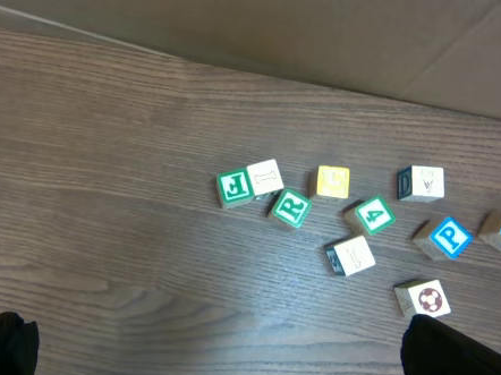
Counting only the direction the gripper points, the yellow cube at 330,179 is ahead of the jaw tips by 260 millimeters.
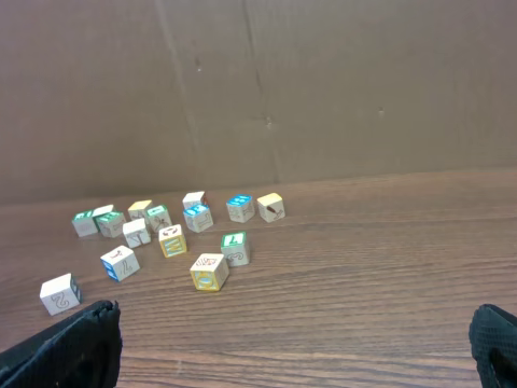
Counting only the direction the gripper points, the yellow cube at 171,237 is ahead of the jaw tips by 330 millimeters.
